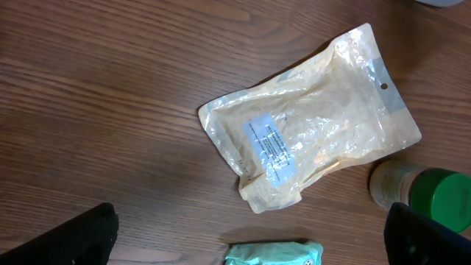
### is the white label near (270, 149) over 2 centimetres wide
yes

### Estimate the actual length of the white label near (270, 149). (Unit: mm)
75 millimetres

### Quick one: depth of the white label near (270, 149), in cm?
25.5 centimetres

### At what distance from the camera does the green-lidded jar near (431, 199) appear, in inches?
9.6 inches

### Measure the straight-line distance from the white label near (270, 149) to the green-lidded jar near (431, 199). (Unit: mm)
172 millimetres

